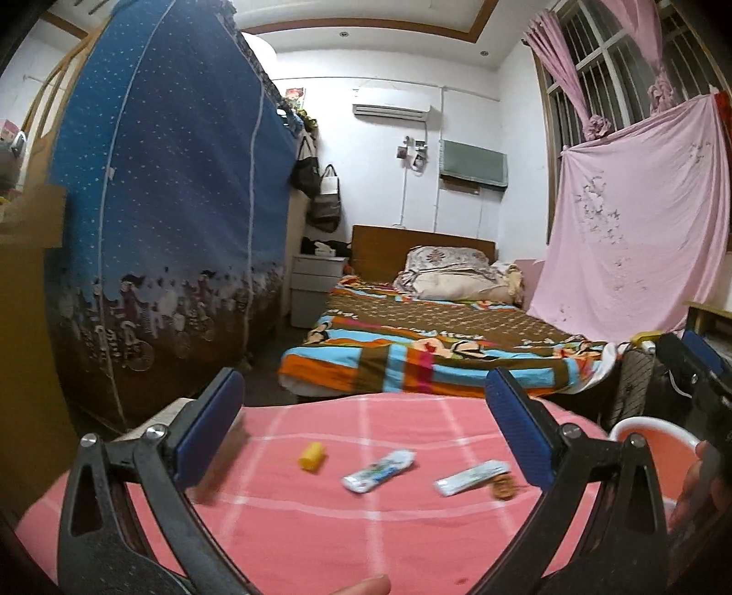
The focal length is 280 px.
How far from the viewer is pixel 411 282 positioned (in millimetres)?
2174

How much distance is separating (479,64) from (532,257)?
2435 millimetres

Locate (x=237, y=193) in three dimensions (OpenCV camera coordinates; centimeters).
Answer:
(-51.5, -40.9, 104.2)

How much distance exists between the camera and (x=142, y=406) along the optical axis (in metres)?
0.56

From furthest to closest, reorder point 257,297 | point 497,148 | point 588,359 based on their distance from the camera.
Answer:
1. point 497,148
2. point 257,297
3. point 588,359

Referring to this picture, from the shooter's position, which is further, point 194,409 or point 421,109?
point 421,109

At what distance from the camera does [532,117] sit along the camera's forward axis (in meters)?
1.80

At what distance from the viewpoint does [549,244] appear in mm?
1663

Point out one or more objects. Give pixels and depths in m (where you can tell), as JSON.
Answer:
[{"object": "pink checked cloth", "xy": [320, 527], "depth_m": 0.149}, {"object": "striped bedspread", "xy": [435, 338]}]

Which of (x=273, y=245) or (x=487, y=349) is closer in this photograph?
(x=487, y=349)

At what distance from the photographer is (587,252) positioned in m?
1.27

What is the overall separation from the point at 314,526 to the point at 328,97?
3.25 m

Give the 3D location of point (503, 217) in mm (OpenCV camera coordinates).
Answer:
(1449, -760, 2547)

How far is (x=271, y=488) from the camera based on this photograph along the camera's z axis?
0.18m

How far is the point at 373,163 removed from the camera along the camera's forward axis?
2583 millimetres

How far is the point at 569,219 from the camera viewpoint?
57.17 inches

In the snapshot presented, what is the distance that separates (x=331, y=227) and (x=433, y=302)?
4.105ft

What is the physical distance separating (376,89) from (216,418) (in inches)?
121.37
